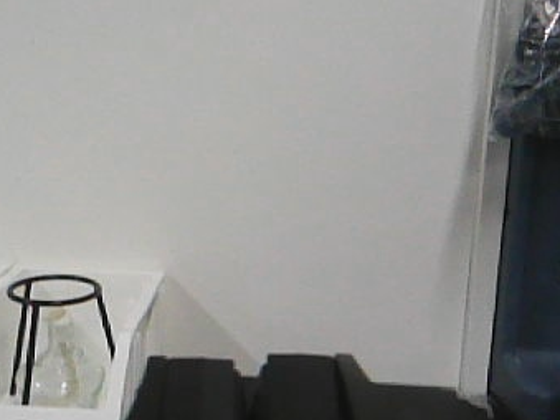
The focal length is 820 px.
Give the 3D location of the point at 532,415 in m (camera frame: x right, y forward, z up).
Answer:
(0.226, 0.753, -0.185)

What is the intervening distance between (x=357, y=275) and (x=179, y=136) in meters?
0.23

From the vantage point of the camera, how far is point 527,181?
0.79 meters

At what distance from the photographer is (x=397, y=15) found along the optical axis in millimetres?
790

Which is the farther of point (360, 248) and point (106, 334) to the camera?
point (360, 248)

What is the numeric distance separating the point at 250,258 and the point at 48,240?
20.8 cm

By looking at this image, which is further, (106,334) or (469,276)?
(469,276)

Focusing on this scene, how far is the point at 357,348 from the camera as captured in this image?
2.824 ft

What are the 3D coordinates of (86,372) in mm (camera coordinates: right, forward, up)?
(-175, 738, -148)

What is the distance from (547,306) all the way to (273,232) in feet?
0.91

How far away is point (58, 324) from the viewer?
716 millimetres

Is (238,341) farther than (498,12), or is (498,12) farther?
(238,341)

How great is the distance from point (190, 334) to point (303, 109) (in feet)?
0.86

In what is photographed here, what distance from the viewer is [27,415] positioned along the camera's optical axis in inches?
24.64

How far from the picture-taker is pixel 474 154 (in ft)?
2.68

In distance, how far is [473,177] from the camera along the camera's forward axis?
82.1 centimetres

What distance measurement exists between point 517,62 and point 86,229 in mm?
445

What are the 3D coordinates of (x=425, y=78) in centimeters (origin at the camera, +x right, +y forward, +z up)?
(14.1, 80.2, 12.8)

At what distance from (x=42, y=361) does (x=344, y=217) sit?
1.059 feet

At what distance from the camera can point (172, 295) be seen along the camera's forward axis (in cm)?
84.7

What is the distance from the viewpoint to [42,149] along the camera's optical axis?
0.81m
